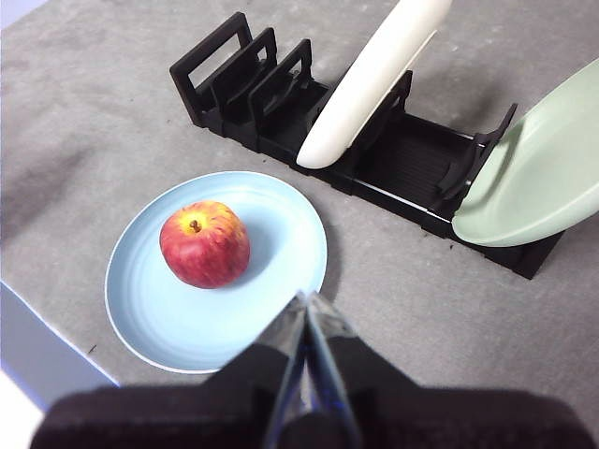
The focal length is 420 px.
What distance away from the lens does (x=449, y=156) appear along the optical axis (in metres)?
0.436

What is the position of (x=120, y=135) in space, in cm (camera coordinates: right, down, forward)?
(-22.5, -10.6, 51.0)

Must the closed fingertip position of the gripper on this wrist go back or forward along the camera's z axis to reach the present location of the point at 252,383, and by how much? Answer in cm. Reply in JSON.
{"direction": "back", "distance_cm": 5.6}

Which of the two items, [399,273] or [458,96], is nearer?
[399,273]

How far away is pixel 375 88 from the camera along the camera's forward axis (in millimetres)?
289

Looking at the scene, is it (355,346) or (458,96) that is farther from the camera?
(458,96)

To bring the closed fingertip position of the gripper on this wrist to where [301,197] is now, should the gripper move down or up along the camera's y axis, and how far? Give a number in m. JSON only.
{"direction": "up", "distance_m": 0.051}

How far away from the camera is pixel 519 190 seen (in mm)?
365

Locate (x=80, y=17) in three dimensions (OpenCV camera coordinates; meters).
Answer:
(-0.360, -0.329, 0.674)

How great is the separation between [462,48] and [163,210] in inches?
16.15

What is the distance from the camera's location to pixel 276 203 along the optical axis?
0.420 meters

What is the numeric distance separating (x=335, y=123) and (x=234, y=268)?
14.1 centimetres

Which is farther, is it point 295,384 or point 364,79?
point 364,79

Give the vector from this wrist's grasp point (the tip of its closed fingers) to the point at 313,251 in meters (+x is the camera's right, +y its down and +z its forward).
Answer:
(0.006, -0.001, 0.249)

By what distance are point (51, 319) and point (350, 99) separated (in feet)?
1.074

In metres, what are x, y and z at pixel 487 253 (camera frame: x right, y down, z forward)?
(0.157, 0.027, 0.370)

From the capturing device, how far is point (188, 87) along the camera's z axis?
461mm

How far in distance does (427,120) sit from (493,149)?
76 mm

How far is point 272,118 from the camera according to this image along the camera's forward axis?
46.4 centimetres

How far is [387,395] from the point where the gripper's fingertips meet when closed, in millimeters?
78

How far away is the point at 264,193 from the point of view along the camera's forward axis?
1.401 ft

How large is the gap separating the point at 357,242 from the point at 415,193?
0.257 ft

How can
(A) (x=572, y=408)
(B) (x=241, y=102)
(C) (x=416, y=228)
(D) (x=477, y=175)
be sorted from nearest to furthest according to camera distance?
(A) (x=572, y=408)
(D) (x=477, y=175)
(C) (x=416, y=228)
(B) (x=241, y=102)

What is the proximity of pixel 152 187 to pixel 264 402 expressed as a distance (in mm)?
431

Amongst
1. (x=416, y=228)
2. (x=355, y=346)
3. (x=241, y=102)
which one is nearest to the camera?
(x=355, y=346)

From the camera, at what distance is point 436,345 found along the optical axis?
337mm

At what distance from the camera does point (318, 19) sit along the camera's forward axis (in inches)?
23.66
